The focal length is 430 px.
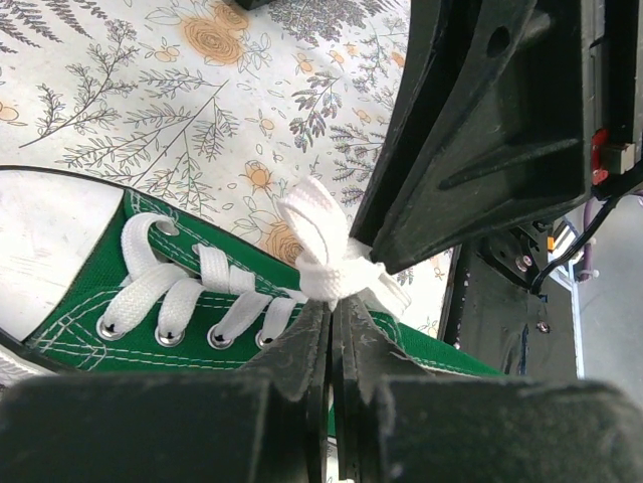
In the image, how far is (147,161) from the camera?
9.33 inches

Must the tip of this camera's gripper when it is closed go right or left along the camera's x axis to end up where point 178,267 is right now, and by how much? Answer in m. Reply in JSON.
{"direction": "left", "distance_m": 0.059}

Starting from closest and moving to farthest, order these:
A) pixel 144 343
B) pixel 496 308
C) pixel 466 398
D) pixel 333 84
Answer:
pixel 466 398 < pixel 144 343 < pixel 496 308 < pixel 333 84

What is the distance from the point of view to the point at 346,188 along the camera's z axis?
0.307m

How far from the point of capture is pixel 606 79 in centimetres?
13.5

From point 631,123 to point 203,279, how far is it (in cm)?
15.6

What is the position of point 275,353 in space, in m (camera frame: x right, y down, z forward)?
(-0.009, 0.023, 0.089)

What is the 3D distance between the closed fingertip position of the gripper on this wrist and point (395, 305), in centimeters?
2.5

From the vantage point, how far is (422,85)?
151 mm

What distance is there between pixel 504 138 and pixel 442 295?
0.590ft

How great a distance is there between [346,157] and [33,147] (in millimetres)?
194

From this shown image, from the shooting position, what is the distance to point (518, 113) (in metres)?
0.138

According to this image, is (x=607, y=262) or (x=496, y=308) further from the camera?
(x=607, y=262)

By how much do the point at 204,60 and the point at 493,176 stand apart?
0.760ft

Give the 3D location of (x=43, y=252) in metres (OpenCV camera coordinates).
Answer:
(-0.093, 0.004, 0.148)

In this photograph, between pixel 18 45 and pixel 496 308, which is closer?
pixel 18 45

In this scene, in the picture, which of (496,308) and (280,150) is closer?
(280,150)

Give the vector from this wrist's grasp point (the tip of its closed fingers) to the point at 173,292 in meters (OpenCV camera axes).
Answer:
(-0.057, -0.003, 0.003)

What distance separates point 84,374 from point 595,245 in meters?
0.539

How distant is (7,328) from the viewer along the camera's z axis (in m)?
0.139

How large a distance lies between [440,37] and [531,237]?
28.4 centimetres

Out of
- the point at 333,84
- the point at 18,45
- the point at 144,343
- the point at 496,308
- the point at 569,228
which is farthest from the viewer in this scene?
the point at 569,228

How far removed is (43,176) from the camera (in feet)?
0.532

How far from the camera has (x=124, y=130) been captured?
0.788 feet

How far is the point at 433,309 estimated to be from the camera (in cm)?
29.1

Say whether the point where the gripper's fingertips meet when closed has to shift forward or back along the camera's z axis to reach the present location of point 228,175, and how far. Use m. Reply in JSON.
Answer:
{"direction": "forward", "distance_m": 0.112}

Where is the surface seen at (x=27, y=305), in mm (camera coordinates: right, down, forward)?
(-92, 20, 139)
